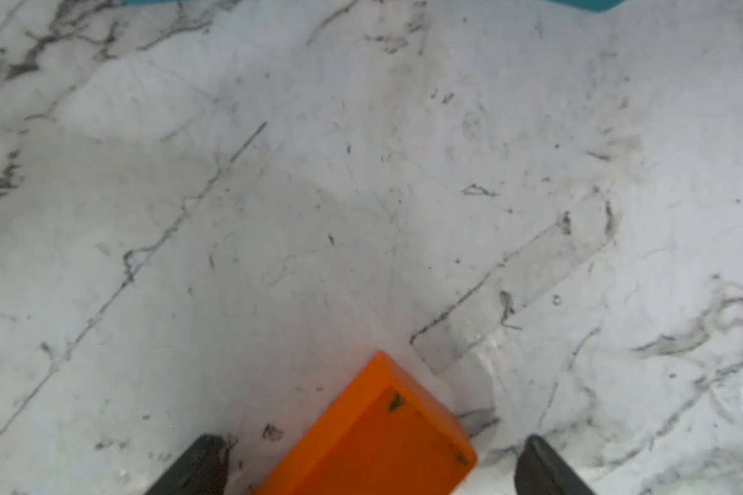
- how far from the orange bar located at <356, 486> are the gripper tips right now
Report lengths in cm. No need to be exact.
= 1
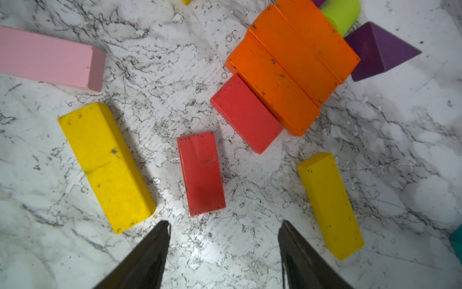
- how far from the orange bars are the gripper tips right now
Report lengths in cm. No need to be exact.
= 13
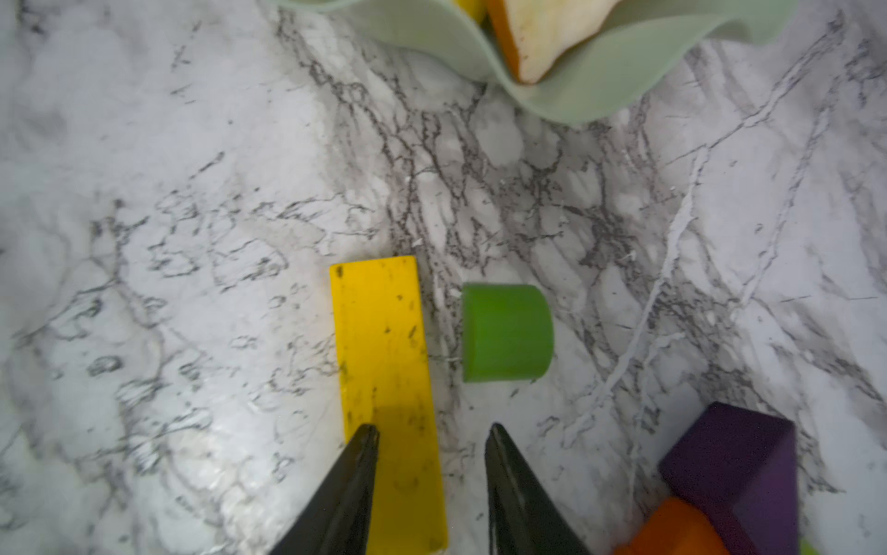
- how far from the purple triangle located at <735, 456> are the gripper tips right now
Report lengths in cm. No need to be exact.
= 12
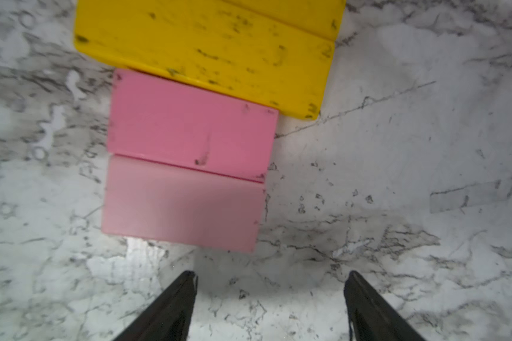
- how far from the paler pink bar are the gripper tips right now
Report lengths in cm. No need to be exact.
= 6
